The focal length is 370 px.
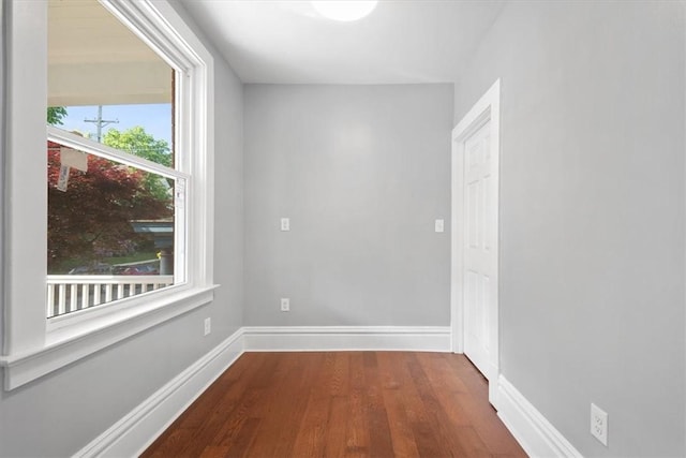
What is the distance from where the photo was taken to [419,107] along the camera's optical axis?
3252mm

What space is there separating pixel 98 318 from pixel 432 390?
1.96m

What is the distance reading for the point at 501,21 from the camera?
2189mm

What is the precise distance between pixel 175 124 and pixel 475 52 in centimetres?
214

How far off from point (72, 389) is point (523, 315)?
6.54 feet

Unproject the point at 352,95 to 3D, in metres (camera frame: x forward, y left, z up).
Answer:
(3.27, -0.08, 1.18)

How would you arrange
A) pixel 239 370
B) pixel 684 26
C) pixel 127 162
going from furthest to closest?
pixel 239 370, pixel 127 162, pixel 684 26

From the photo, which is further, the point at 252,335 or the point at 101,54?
the point at 252,335

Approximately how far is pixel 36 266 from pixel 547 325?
6.56ft

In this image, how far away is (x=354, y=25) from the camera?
235 cm

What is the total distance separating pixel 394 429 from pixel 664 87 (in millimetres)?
1818

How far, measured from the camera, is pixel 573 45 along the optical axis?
1.46 m

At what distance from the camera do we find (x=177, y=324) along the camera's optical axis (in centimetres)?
210

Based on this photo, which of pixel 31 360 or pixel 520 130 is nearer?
pixel 31 360

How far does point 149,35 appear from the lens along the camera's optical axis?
196cm

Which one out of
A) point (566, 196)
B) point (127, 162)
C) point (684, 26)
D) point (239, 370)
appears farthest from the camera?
point (239, 370)

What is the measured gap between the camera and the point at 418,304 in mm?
3250

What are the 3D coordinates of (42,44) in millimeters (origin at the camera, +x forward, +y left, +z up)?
(1213, 993, 609)

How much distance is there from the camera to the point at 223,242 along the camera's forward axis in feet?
9.26

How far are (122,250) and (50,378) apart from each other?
68 centimetres

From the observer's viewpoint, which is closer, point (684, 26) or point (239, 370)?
point (684, 26)

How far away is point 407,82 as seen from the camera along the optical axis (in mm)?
3203

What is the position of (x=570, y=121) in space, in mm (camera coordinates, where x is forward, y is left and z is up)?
(1477, -916, 431)
